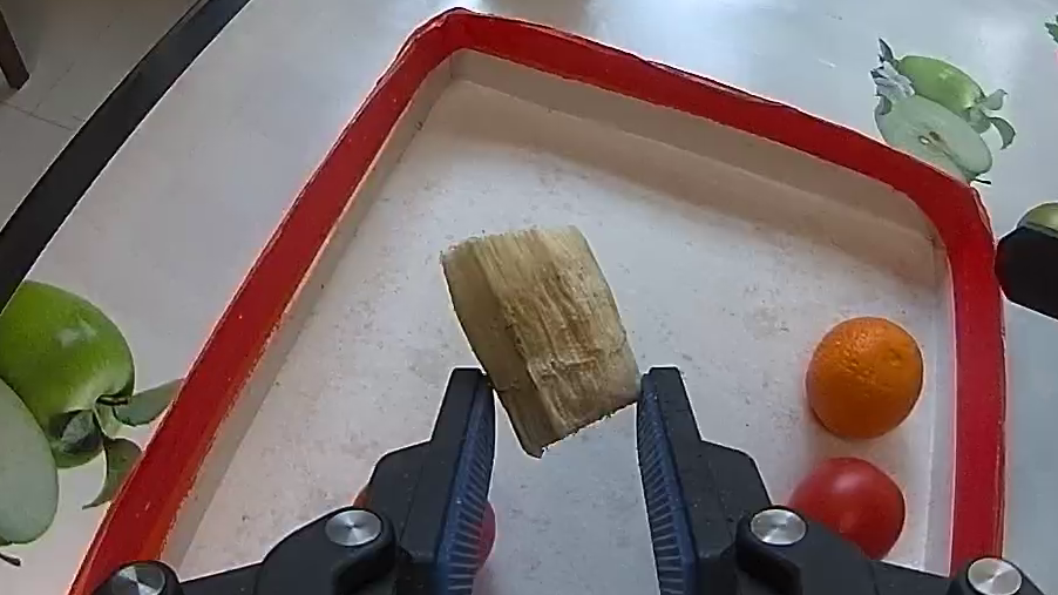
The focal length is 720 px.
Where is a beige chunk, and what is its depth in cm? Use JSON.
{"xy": [529, 293], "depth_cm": 11.5}
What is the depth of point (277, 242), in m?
0.176
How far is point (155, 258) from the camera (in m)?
0.190
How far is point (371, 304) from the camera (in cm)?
20.2
